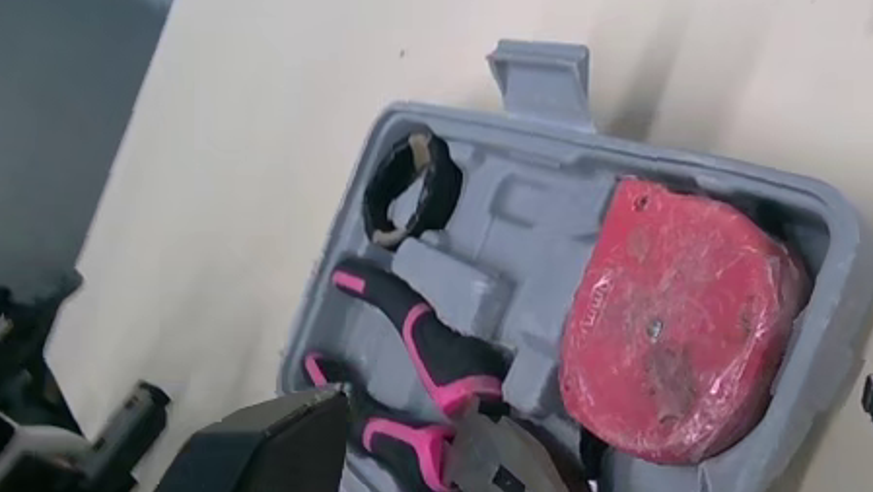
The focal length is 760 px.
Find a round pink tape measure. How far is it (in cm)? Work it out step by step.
Location: (675, 321)
Edge pixels: (632, 453), (724, 203)
Apparent span = √((724 - 632)² + (453 - 203)²) = 266 px
Real span ≈ 5.8 cm
Depth = focal length × real span / apparent span = 760 × 5.8 / 266 = 16.6 cm
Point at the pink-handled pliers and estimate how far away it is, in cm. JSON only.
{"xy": [516, 477], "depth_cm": 19.8}
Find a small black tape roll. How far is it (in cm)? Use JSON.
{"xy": [405, 183], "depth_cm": 28.3}
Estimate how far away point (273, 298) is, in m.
0.374
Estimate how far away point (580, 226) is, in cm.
20.7
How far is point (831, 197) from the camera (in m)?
0.149
